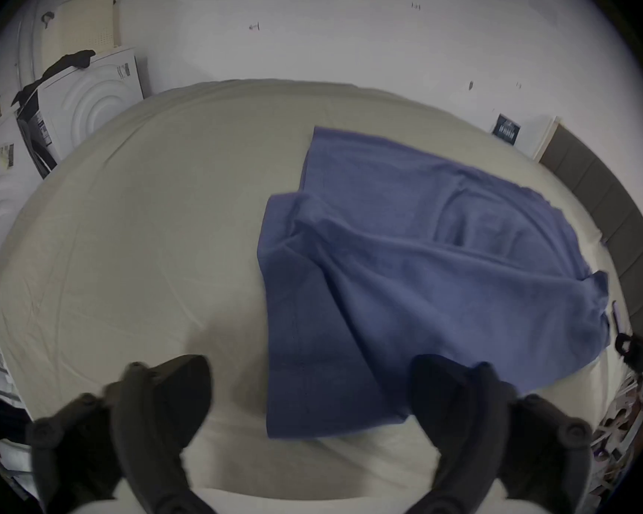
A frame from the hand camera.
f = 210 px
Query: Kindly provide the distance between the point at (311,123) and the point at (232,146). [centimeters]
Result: 13.9 cm
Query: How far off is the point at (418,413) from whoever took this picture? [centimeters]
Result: 7.4 cm
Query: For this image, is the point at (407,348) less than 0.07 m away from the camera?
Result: nope
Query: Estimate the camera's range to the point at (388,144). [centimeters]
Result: 26.6 cm
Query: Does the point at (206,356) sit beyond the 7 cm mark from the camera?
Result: yep
